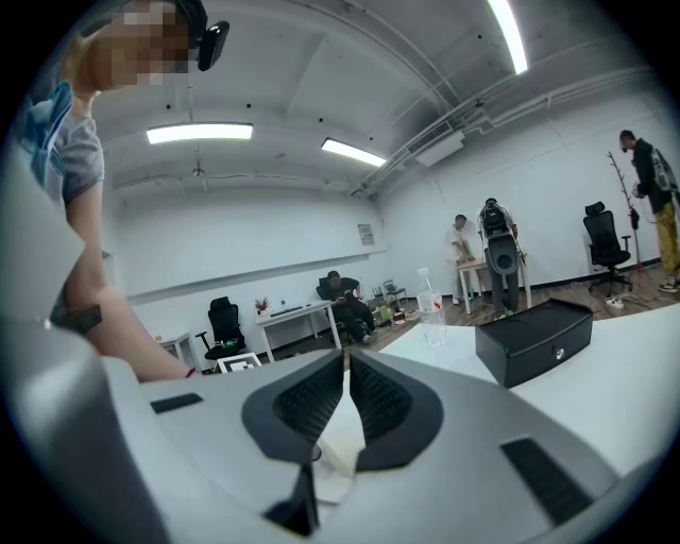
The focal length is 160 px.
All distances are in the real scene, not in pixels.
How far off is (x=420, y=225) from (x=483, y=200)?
1.46 meters

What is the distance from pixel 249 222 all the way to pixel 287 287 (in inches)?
54.03

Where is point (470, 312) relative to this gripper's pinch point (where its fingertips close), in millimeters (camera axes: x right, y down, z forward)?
(1942, 598, 1989)

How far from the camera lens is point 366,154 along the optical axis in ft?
7.13

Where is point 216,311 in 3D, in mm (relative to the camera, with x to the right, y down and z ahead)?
(-2025, 636, 2066)

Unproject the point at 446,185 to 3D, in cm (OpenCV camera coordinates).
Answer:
(208.3, -177.5, 276.5)

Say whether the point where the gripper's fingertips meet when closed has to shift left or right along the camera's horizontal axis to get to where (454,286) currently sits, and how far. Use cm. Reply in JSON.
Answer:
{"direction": "right", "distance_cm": 209.6}

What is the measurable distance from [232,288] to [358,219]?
124.05 inches

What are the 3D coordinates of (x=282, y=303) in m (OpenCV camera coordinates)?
(-1.152, 0.582, 2.751)

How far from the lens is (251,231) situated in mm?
2565

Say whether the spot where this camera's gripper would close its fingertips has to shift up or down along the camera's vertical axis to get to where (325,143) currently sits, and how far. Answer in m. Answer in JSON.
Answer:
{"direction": "up", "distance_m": 1.760}

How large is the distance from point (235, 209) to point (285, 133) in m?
1.55

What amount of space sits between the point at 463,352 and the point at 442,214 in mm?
3470

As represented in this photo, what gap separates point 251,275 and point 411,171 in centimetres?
408.7

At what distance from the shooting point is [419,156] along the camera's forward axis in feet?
8.11

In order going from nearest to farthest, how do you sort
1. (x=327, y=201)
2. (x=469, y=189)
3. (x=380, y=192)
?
(x=469, y=189)
(x=327, y=201)
(x=380, y=192)

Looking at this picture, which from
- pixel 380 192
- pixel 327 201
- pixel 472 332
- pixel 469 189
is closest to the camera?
pixel 472 332

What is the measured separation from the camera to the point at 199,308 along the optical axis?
2.00 m

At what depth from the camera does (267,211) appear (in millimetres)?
2752

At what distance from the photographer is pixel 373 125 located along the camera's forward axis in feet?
7.23

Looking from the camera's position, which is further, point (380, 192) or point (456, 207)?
point (380, 192)

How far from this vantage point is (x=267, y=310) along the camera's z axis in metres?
2.41

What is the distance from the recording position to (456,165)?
248.5cm

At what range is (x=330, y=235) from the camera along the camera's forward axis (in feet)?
11.22

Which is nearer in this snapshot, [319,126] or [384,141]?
[319,126]

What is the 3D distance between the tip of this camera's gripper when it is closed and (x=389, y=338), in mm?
2375
